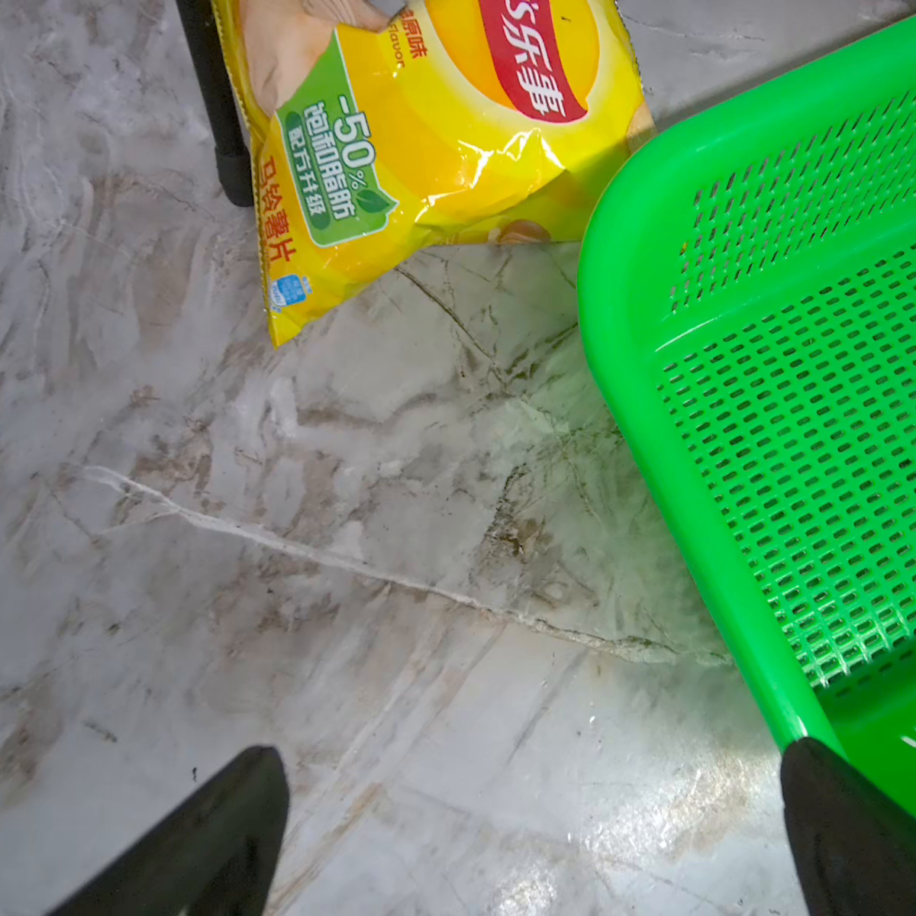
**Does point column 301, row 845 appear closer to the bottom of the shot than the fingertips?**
Yes.

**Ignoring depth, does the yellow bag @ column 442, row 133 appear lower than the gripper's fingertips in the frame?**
No.

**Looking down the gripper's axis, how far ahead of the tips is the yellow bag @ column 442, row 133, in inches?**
6.5 in.

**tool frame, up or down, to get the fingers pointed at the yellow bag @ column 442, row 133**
Up.

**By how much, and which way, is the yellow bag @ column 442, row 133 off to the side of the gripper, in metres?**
Left by 0.034 m.

